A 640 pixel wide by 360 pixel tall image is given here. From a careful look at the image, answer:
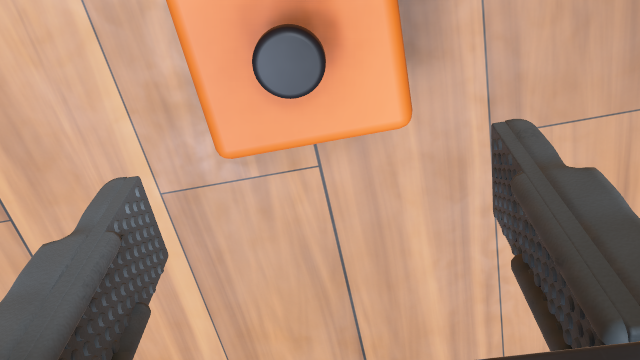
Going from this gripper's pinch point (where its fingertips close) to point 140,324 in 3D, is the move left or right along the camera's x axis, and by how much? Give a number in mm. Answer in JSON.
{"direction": "left", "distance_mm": 43}

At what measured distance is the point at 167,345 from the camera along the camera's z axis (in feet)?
1.847

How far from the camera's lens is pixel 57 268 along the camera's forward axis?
0.114 m

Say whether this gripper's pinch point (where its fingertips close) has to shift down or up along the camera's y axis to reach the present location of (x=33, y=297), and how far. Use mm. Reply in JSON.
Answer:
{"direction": "down", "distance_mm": 19}

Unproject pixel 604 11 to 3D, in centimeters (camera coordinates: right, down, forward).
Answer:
(20.3, -12.0, 39.3)

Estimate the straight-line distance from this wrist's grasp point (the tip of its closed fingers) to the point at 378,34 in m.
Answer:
0.185

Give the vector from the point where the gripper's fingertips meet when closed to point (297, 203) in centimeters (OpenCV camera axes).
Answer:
(-1.9, 1.7, 32.3)

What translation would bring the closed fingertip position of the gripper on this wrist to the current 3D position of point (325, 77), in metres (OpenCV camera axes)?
(0.004, -0.065, 0.173)

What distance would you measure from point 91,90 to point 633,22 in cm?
40.7

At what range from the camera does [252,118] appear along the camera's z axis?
0.340 m

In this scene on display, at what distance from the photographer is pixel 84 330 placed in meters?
0.111

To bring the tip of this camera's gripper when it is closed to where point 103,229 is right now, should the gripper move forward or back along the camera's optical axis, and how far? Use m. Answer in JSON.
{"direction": "back", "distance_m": 0.026}

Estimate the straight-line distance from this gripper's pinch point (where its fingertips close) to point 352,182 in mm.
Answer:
313

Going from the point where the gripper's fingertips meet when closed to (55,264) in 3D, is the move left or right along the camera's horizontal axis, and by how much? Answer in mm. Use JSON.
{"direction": "left", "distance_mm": 55}

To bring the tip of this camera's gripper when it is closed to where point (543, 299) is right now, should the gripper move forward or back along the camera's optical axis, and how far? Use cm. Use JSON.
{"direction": "back", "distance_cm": 3.8}

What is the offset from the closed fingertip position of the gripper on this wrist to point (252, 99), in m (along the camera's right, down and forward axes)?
(-0.041, -0.053, 0.181)

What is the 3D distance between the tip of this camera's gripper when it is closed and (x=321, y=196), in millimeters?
319

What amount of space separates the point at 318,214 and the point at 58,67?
23.8 centimetres

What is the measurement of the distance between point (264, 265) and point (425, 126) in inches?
7.71

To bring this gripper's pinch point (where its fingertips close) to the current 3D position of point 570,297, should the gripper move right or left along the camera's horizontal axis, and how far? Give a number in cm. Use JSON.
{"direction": "right", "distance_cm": 4.6}
